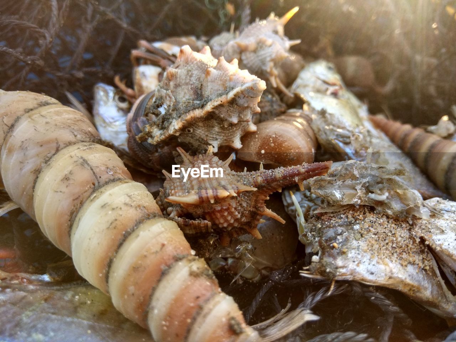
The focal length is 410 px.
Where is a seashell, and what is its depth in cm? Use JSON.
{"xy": [226, 195], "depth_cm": 12.9}
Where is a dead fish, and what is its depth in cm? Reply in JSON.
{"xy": [350, 125], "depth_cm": 18.7}
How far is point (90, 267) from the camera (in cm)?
12.5
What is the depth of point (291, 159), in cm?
16.1
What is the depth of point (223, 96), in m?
0.140
